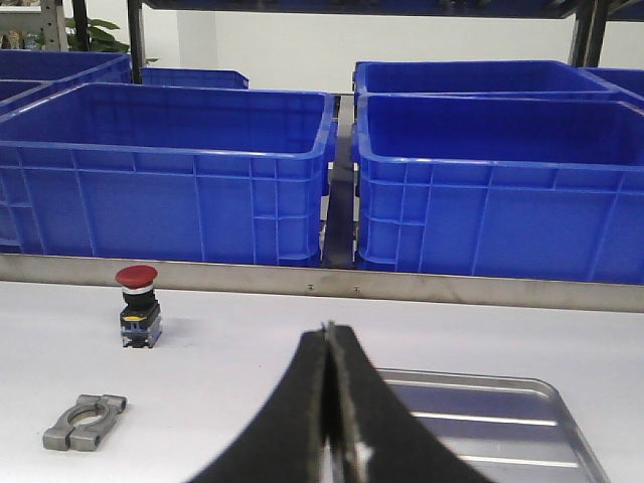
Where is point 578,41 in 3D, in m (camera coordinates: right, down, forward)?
(1.056, -0.766, 2.035)

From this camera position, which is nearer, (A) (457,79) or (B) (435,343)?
(B) (435,343)

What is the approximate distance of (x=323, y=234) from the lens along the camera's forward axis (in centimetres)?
67.8

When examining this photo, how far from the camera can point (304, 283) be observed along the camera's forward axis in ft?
2.005

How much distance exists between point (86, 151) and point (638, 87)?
1.062m

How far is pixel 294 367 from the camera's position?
0.092 m

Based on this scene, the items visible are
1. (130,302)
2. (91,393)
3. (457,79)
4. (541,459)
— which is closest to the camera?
(541,459)

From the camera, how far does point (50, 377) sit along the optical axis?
451 mm

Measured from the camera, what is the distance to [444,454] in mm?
67

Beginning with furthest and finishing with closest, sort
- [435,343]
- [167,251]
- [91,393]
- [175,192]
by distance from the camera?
[167,251] → [175,192] → [435,343] → [91,393]

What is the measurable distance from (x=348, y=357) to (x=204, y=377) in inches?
15.41

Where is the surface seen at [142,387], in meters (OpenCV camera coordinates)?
(-0.155, 0.139, 0.440)

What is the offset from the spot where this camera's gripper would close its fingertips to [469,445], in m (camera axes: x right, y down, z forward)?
(0.112, 0.132, 0.265)

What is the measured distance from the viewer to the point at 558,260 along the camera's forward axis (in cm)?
58.6

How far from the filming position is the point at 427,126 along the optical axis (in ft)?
2.704

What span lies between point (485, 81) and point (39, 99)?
85.9 centimetres

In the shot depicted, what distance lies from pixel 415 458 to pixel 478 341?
49.3 cm

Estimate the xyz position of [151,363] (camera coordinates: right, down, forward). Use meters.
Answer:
(-0.159, 0.127, 0.474)

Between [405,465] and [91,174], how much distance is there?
588 millimetres

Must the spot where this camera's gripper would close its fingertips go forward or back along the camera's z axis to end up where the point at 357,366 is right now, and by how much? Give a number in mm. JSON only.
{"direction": "back", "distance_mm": 23}

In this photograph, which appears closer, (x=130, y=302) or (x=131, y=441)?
(x=131, y=441)

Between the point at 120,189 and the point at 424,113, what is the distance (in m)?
0.488

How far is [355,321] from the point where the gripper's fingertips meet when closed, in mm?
447

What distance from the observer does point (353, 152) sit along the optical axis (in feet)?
2.133

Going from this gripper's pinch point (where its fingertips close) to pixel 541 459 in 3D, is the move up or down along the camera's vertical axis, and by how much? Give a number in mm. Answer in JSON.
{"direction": "down", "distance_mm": 138}

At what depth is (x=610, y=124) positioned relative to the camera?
0.788 meters

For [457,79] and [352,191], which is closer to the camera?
[352,191]
